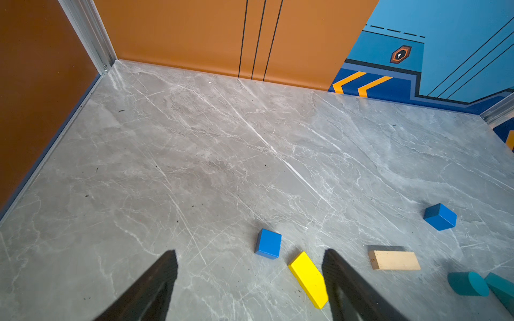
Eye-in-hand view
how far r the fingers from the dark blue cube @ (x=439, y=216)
Roughly 0.421 meters.

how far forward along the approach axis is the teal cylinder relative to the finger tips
Roughly 0.102 meters.

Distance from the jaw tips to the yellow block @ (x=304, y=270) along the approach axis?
Roughly 0.100 meters.

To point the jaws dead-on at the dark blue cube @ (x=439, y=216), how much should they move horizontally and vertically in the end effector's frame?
0.348 meters right, 0.150 meters down.

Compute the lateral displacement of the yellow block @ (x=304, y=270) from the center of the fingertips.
0.079 meters right.

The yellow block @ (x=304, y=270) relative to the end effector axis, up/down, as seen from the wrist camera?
0.163 meters down.

